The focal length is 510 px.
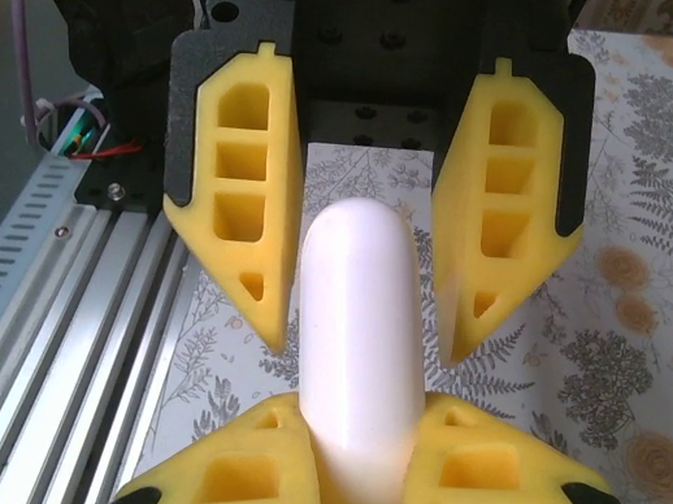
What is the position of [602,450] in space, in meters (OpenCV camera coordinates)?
(0.162, 0.121, 0.305)

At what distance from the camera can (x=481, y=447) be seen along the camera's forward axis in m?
0.072

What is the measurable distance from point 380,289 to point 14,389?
1.097 ft

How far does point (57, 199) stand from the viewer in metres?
0.418

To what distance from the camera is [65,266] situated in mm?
380

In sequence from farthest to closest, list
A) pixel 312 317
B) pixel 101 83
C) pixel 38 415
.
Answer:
pixel 101 83 → pixel 38 415 → pixel 312 317

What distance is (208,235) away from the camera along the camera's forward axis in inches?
4.18

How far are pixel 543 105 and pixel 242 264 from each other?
7.3 cm

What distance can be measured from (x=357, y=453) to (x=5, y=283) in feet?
1.246

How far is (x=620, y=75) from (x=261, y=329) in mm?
578

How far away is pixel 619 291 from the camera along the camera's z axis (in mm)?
372

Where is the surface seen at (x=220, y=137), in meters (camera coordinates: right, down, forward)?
(-0.024, -0.024, 0.106)

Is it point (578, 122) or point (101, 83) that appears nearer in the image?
point (578, 122)

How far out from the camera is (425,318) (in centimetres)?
35.7

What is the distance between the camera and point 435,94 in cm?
14.5

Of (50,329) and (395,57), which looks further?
(50,329)

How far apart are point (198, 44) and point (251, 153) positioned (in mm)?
27

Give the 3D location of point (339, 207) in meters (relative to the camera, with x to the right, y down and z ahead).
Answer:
(0.001, -0.007, 0.084)

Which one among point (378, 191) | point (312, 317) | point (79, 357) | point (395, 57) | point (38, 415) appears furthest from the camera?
point (378, 191)

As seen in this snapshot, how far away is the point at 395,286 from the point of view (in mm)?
79

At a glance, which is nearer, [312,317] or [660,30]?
[312,317]

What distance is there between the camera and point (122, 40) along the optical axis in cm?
35.0

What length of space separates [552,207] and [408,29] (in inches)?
2.24
